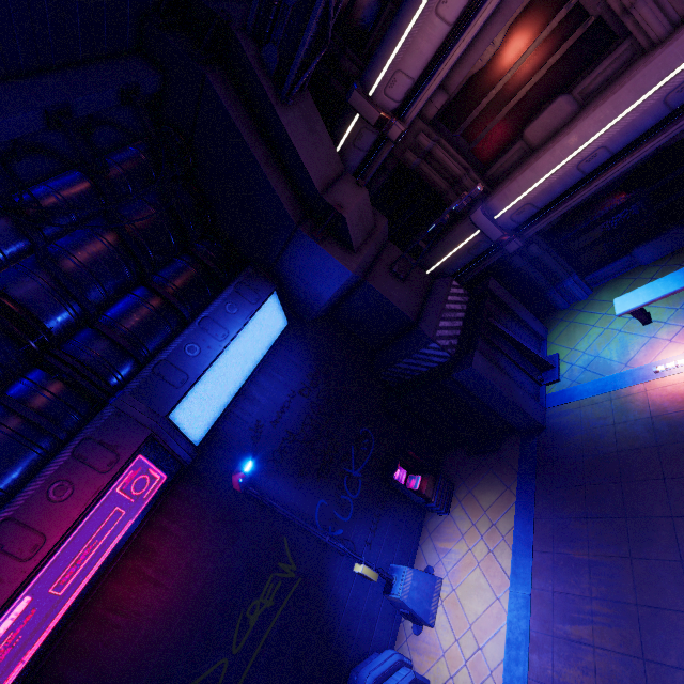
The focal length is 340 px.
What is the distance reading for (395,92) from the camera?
863 centimetres

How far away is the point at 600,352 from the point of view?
923cm

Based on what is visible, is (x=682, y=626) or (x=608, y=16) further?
(x=608, y=16)

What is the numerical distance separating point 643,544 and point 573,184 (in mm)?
8007

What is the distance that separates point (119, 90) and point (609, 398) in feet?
40.2

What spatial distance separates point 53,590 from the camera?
5.72 metres

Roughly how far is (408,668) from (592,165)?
1195 cm

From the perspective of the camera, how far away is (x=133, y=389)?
7020 millimetres

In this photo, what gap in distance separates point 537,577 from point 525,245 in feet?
29.0

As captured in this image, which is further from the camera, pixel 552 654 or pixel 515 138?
pixel 515 138

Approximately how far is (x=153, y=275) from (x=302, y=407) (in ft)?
17.3

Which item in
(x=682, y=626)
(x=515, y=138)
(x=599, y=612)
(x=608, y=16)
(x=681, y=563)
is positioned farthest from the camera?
(x=515, y=138)

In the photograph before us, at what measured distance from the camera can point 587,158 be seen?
7.98m

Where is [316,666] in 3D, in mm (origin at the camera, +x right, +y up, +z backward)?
(-560, -7228, -7621)

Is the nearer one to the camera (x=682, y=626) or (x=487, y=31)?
(x=682, y=626)

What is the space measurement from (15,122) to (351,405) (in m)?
9.43

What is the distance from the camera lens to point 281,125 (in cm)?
746

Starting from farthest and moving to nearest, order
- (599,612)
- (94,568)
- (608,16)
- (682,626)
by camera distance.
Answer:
(608,16) → (94,568) → (599,612) → (682,626)

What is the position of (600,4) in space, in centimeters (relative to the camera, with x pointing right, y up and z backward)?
(536, 700, -710)

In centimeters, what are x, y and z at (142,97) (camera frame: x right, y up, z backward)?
(-410, 502, -703)

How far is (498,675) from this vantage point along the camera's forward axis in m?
6.44

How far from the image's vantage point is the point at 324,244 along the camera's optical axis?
8.60 meters

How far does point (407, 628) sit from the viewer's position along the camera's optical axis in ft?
28.3
